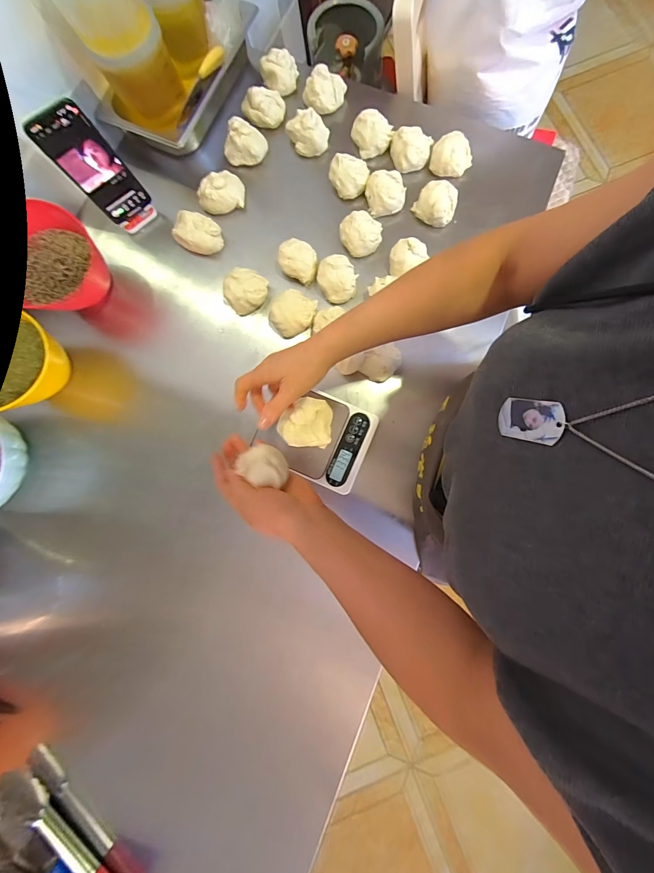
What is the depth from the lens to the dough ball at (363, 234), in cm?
58.2
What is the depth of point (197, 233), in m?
0.570
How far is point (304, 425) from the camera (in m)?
0.481
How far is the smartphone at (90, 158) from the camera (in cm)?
52.1
